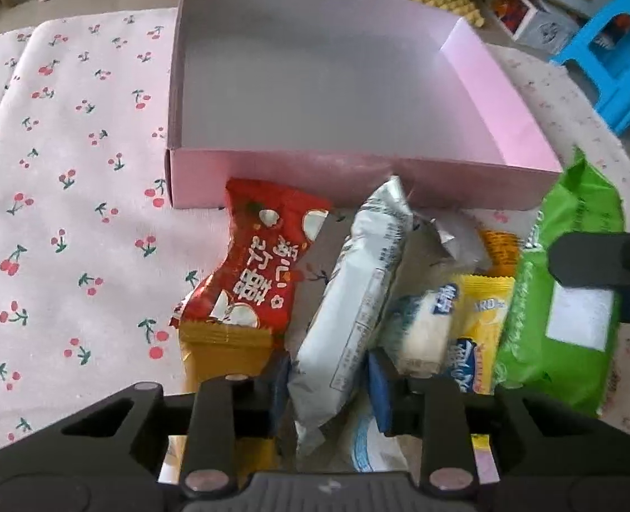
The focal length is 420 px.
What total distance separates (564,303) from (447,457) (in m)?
0.077

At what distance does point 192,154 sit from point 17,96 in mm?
170

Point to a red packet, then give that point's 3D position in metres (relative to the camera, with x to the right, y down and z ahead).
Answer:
(264,268), at (-0.021, 0.005, 0.174)

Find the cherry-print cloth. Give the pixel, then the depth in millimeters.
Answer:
(25, 218), 179 millimeters

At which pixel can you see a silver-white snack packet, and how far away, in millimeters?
(353, 296), 144 millimeters

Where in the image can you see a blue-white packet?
[420,329]

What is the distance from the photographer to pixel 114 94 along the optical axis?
230 millimetres

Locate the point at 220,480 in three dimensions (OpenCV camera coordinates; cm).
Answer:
(-1.6, 3.6, 5.9)

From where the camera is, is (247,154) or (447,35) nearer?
(247,154)

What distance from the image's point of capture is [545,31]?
1101 mm

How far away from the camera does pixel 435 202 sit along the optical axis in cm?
24.2

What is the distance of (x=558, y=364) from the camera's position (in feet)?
0.357

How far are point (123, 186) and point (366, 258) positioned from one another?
0.136 m

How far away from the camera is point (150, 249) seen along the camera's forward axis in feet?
0.617

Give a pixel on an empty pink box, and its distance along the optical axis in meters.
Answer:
(360, 174), 0.205 meters

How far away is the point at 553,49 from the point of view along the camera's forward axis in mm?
1166

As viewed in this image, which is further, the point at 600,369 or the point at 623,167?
the point at 623,167

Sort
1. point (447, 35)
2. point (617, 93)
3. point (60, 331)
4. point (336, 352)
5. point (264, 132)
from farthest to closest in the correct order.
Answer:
point (617, 93) > point (447, 35) > point (264, 132) > point (60, 331) > point (336, 352)

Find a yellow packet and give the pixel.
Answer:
(479, 323)

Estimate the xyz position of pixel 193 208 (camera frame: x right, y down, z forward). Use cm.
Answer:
(-6.2, -2.4, 20.4)

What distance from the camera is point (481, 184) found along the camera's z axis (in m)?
0.234

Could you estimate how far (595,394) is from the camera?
0.102 m

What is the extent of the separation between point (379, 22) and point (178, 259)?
271mm
